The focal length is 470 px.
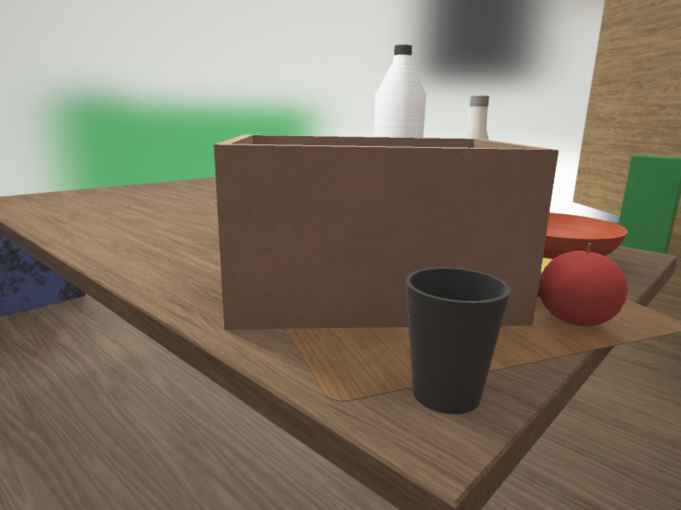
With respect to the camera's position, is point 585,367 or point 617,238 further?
point 617,238

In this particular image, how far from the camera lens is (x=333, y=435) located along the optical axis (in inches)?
12.12

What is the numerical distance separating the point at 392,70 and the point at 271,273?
1.694ft

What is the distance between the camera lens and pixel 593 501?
119.8 cm

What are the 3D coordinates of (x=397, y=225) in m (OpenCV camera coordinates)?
(0.052, -0.027, 0.425)

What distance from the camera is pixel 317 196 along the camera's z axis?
41.2 centimetres

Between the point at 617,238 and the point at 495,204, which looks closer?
the point at 495,204

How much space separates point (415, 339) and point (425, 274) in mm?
52

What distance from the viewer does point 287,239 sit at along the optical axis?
42.2 centimetres

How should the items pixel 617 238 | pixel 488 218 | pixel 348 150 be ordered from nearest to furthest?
pixel 348 150 < pixel 488 218 < pixel 617 238

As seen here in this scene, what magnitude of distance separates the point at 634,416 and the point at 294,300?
157.7 cm

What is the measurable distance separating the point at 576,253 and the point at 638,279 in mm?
218

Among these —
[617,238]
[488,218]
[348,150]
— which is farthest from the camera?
[617,238]

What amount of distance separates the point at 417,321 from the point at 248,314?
0.187 meters

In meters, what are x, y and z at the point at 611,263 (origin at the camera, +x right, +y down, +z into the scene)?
(0.255, 0.008, 0.442)

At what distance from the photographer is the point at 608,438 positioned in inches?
56.53

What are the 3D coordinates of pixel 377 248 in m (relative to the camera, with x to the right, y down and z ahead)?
(0.034, -0.006, 0.430)

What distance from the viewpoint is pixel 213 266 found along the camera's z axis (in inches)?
24.59

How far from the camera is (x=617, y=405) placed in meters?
1.604

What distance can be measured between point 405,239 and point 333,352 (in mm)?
121

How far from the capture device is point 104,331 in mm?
2058

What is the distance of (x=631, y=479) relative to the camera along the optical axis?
1271 mm
